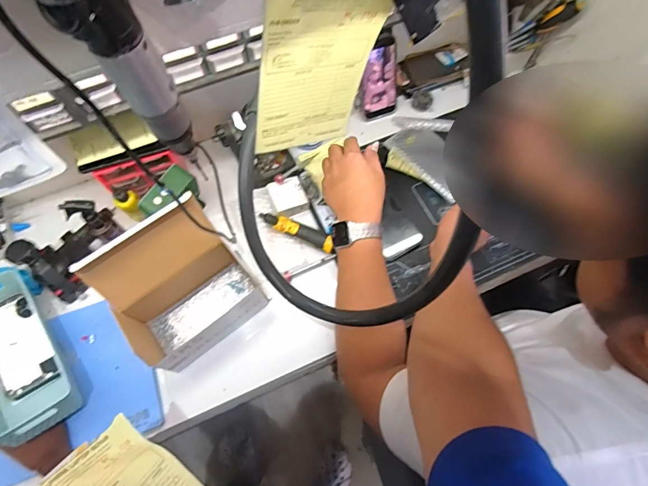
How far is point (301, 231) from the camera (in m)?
0.663
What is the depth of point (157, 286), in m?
0.484
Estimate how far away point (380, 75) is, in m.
0.732
